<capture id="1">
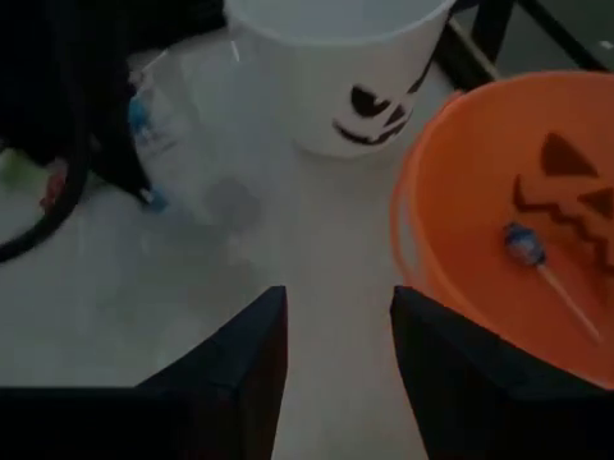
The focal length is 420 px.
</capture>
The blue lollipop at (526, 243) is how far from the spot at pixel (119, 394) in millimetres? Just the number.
273

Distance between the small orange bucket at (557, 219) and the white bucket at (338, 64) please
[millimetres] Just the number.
164

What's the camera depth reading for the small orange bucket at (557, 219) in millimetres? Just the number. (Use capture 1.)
258

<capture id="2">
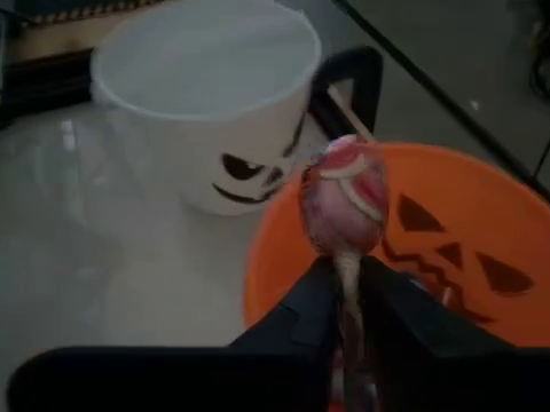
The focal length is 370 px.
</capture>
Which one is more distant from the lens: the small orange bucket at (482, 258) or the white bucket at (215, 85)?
white bucket

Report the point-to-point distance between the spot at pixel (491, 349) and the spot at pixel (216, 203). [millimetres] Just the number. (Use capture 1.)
272

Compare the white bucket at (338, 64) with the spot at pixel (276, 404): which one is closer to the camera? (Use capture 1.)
spot at pixel (276, 404)

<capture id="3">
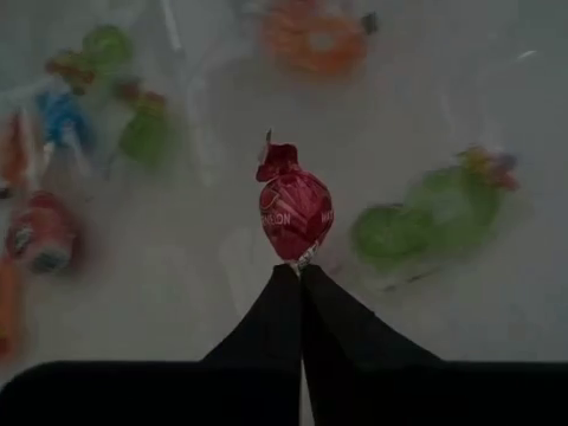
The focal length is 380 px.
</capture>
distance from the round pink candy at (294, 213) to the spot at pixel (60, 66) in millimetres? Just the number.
167

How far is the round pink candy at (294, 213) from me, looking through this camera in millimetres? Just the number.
110

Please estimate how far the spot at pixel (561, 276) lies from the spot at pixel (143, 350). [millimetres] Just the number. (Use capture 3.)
136

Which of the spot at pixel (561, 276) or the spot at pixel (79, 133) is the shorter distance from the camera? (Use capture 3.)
spot at pixel (561, 276)

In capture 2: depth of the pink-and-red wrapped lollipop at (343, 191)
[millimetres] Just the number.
95

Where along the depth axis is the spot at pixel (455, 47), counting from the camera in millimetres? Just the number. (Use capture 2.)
1931

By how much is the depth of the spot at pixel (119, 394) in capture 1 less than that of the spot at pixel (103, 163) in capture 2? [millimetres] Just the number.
325

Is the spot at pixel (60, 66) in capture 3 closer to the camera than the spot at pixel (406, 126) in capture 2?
yep

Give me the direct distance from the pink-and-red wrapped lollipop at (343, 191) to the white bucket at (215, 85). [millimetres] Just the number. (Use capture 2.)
247

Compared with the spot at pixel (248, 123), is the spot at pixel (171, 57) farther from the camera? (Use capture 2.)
yep

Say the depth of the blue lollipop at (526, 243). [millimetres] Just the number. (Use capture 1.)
260

